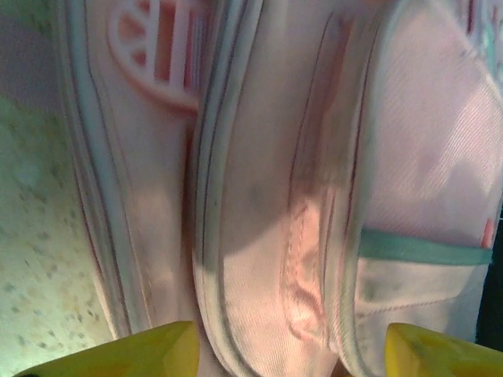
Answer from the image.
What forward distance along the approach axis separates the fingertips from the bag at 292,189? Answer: About 0.050 m
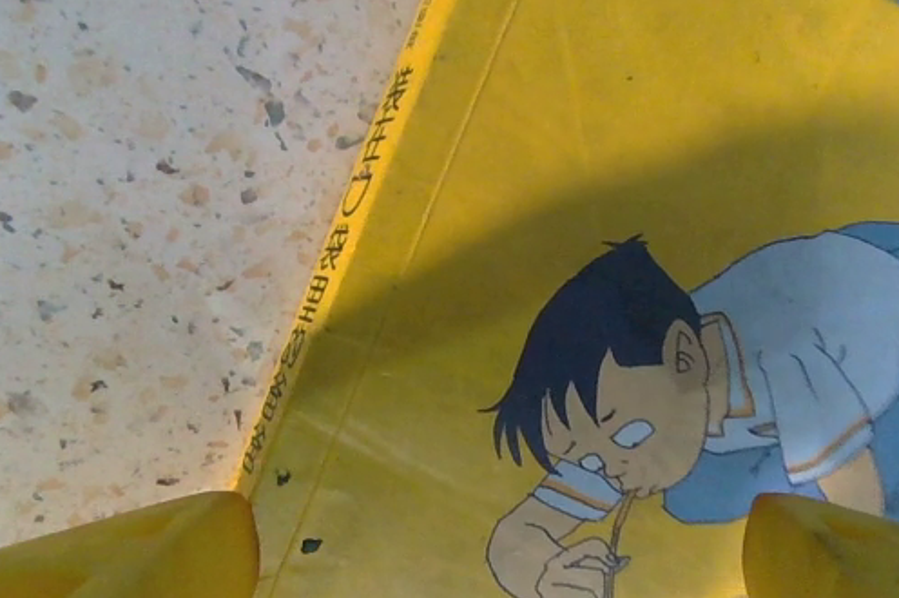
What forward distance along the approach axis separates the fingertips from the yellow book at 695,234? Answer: About 0.029 m
